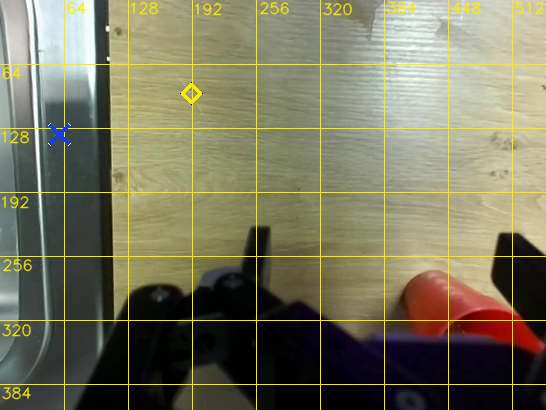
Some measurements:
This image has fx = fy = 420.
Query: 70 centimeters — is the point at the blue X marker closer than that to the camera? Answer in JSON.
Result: {"estimate": true}
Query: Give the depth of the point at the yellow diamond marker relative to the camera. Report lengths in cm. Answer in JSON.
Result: {"estimate_cm": 35.6}
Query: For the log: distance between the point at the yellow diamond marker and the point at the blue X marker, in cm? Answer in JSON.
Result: {"estimate_cm": 12.0}
